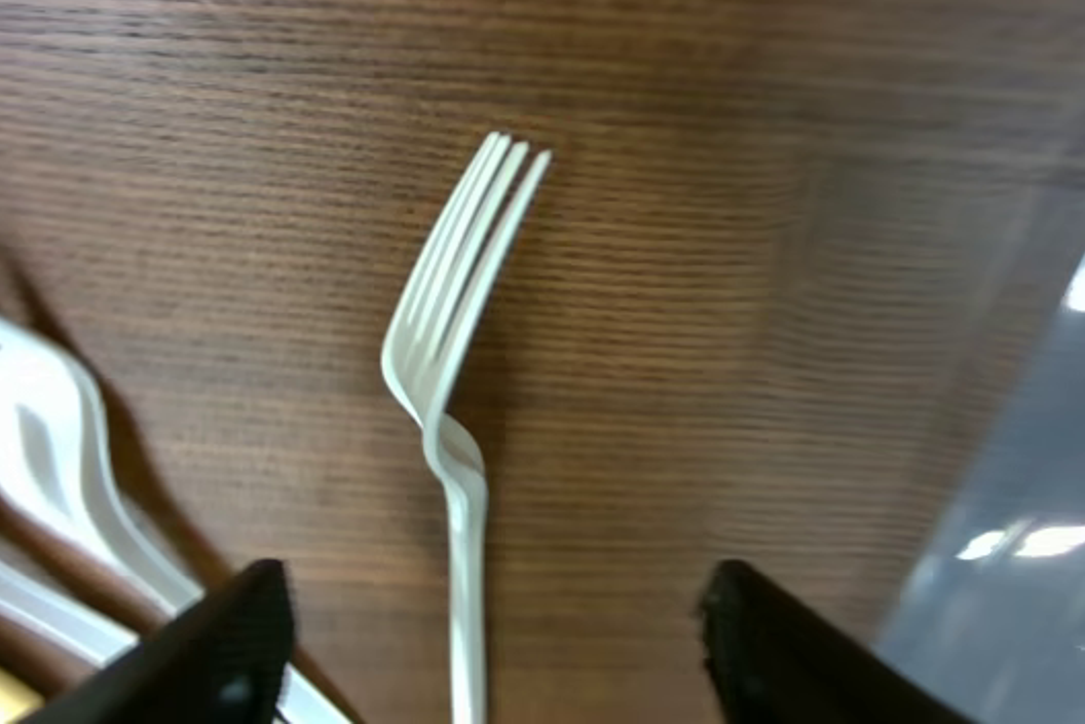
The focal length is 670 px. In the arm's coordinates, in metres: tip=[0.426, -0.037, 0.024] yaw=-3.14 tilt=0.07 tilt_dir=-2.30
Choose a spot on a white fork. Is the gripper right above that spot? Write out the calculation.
White fork: at (430, 350)
Going straight down, the gripper lands at: (492, 459)
Error right in the picture ≈ -0.010 m
Error up in the picture ≈ 0.023 m
Picture right, in the arm's axes = (cos(yaw), sin(yaw)) = (cos(-3.14), sin(-3.14)) = (-1.000, -0.002)
Picture up, in the arm's axes = (-sin(yaw), cos(yaw)) = (0.002, -1.000)
Move = error right × picture right + error up × picture up = -0.010 × (-1.000, -0.002) + 0.023 × (0.002, -1.000) = (0.010, -0.023) m
Target = tip + move = (0.426, -0.037) + (0.010, -0.023) = (0.436, -0.060) m
Length of the move = √(0.010² + (-0.023)²) = 0.025 m
Lined up (within 0.02 m)? 0.025 ≥ 0.02, so no
